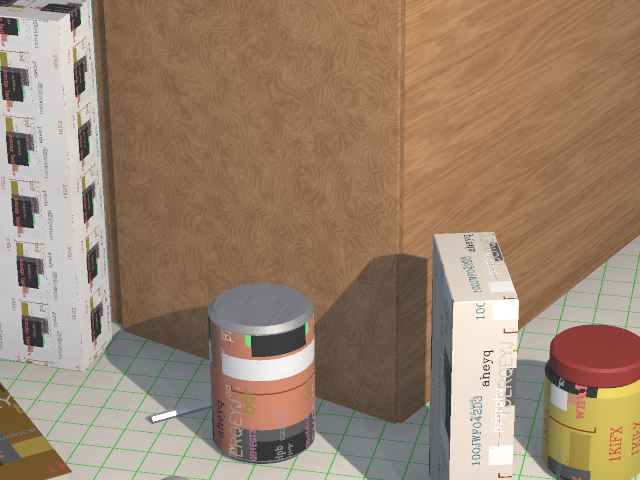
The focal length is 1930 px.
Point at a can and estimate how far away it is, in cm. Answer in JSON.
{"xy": [262, 372], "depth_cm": 132.8}
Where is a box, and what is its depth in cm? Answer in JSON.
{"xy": [472, 359], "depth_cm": 120.0}
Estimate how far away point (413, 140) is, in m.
1.33
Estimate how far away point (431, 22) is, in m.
1.31
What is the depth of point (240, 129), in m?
1.40
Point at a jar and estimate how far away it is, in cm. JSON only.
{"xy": [592, 404], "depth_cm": 129.8}
